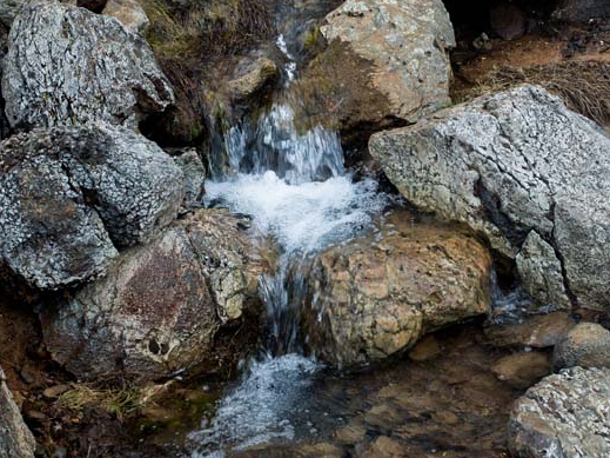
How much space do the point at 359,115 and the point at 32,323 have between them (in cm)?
318

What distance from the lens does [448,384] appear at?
16.8 feet

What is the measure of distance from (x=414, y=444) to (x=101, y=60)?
11.8 ft

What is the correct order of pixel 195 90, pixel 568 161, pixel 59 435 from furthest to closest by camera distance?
1. pixel 195 90
2. pixel 568 161
3. pixel 59 435

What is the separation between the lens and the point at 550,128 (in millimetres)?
5827

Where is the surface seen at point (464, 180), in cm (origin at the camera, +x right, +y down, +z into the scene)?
(121, -36, 577)

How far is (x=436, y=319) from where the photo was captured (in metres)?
5.36

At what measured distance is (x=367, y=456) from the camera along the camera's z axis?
459cm

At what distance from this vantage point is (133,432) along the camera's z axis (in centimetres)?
483

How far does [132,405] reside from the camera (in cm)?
502

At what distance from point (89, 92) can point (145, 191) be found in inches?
39.5

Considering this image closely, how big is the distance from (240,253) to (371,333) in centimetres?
117

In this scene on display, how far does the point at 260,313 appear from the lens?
563 centimetres

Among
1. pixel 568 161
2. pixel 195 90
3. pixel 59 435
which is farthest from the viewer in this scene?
pixel 195 90

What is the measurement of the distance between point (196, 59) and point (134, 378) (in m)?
3.27

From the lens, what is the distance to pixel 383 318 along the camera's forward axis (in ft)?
17.1

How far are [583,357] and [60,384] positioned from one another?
342cm

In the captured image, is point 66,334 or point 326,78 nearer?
point 66,334

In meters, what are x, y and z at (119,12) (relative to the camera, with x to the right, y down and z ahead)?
(-1.70, -1.98, 6.98)

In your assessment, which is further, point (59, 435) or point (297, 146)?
point (297, 146)

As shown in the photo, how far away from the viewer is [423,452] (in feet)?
14.9

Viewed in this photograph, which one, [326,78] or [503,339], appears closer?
[503,339]

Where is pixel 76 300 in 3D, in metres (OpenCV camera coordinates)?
(-1.56, 0.49, 5.27)
